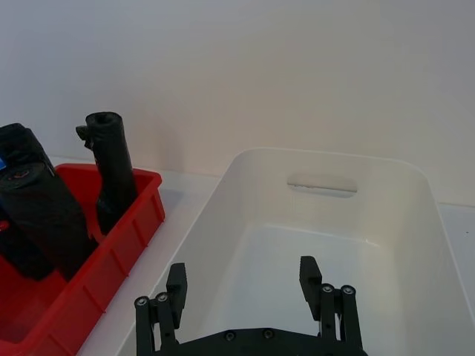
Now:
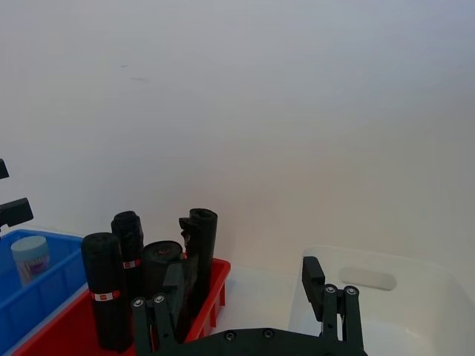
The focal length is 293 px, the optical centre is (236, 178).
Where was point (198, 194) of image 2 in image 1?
[128, 94]
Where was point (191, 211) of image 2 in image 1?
[89, 117]
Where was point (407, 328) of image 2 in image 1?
[367, 238]
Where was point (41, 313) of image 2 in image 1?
out of view
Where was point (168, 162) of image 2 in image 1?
[82, 55]
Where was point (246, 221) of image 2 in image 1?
[189, 122]
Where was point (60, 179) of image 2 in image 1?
out of view
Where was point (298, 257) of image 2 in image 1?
[254, 161]
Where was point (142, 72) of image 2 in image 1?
out of view
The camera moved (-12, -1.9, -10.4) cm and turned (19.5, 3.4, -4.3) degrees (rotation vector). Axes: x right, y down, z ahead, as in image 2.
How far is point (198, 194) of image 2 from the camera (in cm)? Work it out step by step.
Match in image 1: (128, 94)
Lens distortion: small
Without the rotation = (128, 94) rotated by (-19.5, -3.4, 4.3) degrees = (116, 187)
Disparity in x = 116 - 198 = -82 px
Pixels from centre = 116 - 236 = -120 px
Depth = (focal length * move right - pixels from centre * move ahead) / disparity = (293 * (-12) - (-120) * (-10.4)) / (-82) = (-3516 - 1248) / (-82) = -4764 / (-82) = 58.1 cm
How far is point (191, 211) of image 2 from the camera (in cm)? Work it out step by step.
Match in image 1: (89, 117)
Lens distortion: small
Without the rotation = (89, 117) rotated by (-19.5, -3.4, 4.3) degrees = (71, 206)
Disparity in x = 71 - 191 = -120 px
Pixels from centre = 71 - 236 = -165 px
Depth = (focal length * move right - pixels from centre * move ahead) / disparity = (293 * (-12) - (-165) * (-10.4)) / (-120) = (-3516 - 1716) / (-120) = -5232 / (-120) = 43.6 cm
